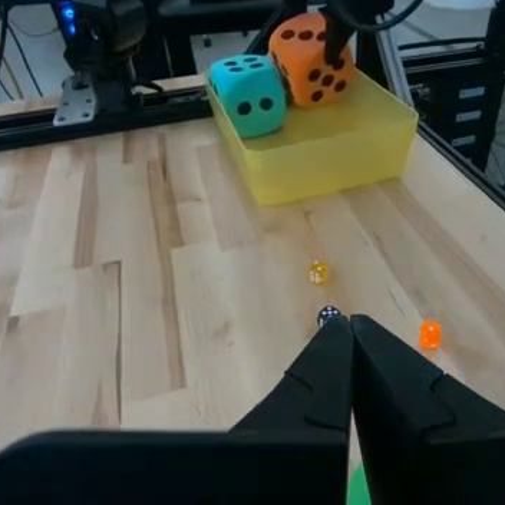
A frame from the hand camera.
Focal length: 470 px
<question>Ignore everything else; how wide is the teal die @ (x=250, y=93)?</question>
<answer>8.2 cm.</answer>
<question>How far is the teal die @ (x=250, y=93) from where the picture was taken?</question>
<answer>55.6 cm.</answer>
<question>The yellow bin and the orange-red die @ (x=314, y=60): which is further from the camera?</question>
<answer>The orange-red die.</answer>
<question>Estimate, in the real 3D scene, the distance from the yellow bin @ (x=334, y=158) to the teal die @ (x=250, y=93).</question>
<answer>16.5 cm.</answer>
